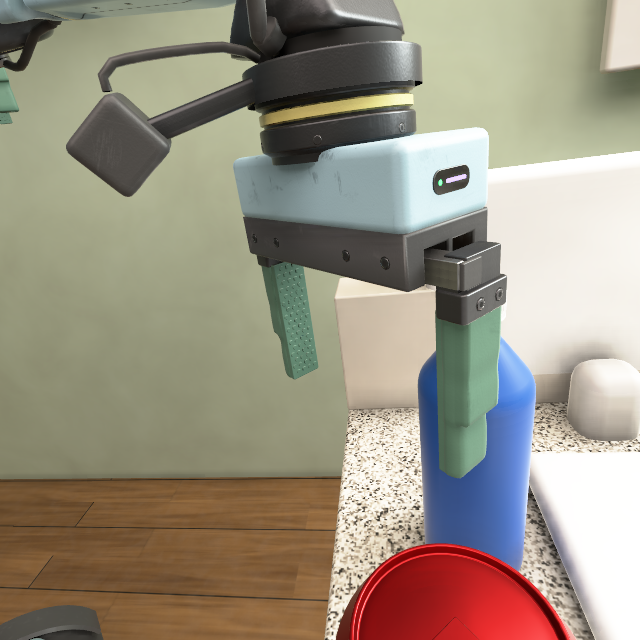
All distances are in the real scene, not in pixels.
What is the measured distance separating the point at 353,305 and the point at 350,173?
1.069ft

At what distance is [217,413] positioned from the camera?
163.2 cm

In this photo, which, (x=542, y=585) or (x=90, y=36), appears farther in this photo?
(x=90, y=36)

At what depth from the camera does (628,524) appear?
0.313 metres

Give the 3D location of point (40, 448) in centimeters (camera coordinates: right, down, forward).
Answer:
(-120.2, 55.3, 182.9)

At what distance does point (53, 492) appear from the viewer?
181.5 cm

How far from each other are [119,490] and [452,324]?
1981 millimetres

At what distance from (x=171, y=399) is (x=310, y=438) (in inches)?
21.79

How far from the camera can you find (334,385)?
1515 mm

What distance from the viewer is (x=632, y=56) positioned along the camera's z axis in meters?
0.933

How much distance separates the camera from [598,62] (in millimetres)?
1042

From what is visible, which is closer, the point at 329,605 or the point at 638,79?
the point at 329,605

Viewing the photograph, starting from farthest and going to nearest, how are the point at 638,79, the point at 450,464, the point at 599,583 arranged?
the point at 638,79 → the point at 599,583 → the point at 450,464

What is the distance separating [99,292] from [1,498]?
1.103 metres

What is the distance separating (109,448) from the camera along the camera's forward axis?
1778 mm

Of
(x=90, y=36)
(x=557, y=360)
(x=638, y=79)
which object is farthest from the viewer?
(x=90, y=36)

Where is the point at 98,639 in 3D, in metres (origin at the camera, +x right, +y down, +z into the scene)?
(-0.533, 0.768, 1.023)

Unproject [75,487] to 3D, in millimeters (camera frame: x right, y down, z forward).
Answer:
(-1049, 719, 1826)

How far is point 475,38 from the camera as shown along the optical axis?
1.053 metres

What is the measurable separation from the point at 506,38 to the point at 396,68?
46.08 inches

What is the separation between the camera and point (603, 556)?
0.962ft

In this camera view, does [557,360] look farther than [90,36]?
No

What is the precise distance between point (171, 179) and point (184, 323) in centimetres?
48.2
